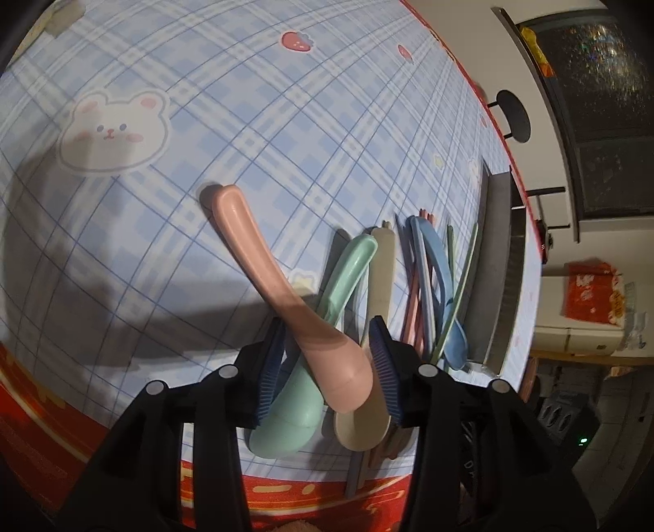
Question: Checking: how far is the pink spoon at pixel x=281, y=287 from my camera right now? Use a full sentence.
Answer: Along the camera's viewing axis, the pink spoon at pixel x=281, y=287 is 11.6 centimeters out.

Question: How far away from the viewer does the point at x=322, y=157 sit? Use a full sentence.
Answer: In camera coordinates, the point at x=322, y=157 has a depth of 14.1 centimeters.

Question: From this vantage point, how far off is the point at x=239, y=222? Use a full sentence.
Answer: The point at x=239, y=222 appears at a camera distance of 10.4 centimeters.

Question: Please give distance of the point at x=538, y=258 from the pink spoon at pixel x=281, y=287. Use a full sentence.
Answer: The distance of the point at x=538, y=258 from the pink spoon at pixel x=281, y=287 is about 78.4 centimeters.

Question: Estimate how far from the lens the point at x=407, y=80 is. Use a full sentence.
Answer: From the viewpoint of this photo, the point at x=407, y=80 is 20.0 centimeters away.

